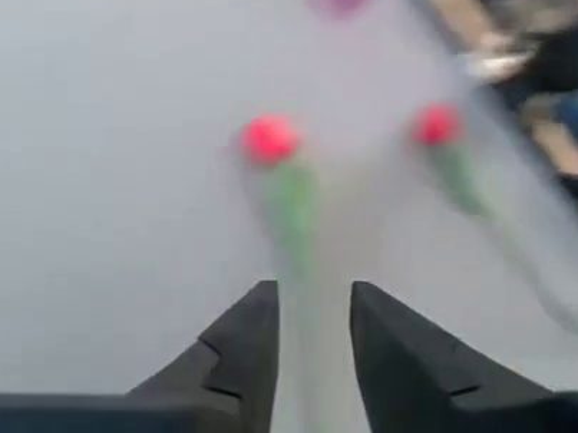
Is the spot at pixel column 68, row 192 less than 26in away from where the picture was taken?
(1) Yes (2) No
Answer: 1
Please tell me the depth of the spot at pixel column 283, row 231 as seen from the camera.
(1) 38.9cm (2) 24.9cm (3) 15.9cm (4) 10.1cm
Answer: 1
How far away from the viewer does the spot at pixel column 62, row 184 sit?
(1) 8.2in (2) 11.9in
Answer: 2
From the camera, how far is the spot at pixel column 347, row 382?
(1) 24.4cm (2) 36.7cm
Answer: 2
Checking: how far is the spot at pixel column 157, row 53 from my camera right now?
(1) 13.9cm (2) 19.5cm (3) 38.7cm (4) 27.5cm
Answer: 3
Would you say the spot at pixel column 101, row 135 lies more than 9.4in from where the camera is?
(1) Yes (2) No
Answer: 1
